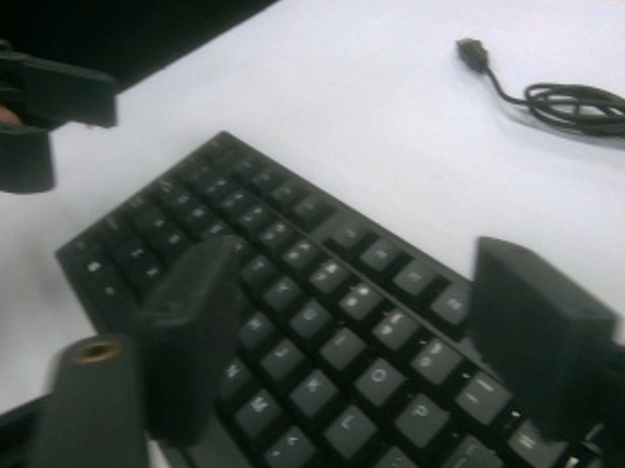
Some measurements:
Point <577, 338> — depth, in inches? 2.7 inches
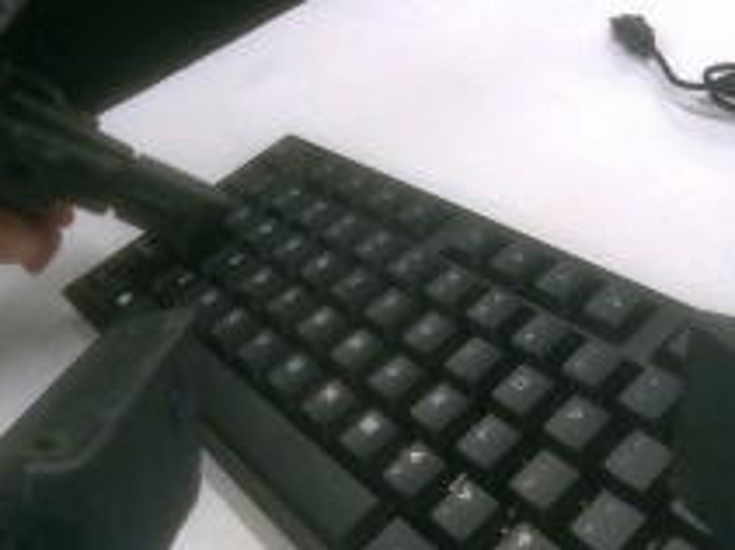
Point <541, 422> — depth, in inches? 8.0 inches
